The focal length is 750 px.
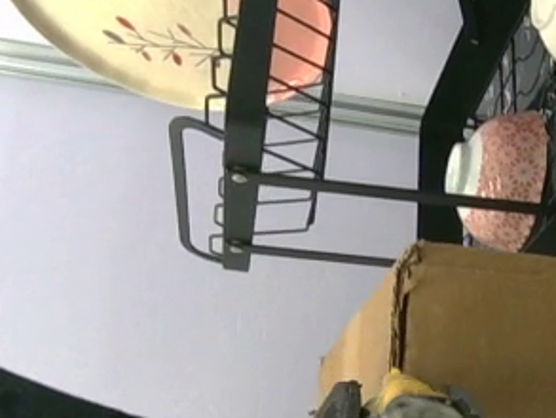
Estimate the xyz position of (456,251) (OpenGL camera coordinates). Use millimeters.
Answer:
(50, -12, -206)

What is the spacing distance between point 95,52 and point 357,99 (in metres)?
0.440

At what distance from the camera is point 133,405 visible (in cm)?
82.9

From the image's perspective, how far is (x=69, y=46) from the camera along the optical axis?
56.3 centimetres

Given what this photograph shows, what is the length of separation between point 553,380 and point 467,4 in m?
0.502

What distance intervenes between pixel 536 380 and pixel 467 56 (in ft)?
1.833

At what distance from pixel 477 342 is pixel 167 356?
2.252 feet

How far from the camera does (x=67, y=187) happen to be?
0.914 metres

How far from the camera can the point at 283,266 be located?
0.888 metres

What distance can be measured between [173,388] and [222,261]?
374mm

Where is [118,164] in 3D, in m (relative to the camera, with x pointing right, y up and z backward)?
(-0.181, 0.049, -0.926)

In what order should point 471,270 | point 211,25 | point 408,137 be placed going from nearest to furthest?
point 471,270
point 211,25
point 408,137

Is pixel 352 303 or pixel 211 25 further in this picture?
pixel 352 303

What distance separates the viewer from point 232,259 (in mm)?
504

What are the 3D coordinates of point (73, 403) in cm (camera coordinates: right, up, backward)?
(-5.6, -5.5, -21.4)

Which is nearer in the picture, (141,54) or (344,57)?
(141,54)

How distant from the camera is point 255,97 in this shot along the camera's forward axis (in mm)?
354

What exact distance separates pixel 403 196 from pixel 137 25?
23.4cm

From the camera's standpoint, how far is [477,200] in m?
0.395

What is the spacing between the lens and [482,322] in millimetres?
199

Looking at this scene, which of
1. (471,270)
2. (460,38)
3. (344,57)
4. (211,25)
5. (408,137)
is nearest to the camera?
(471,270)

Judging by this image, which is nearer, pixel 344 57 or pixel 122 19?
pixel 122 19

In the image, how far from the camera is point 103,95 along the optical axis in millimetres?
956
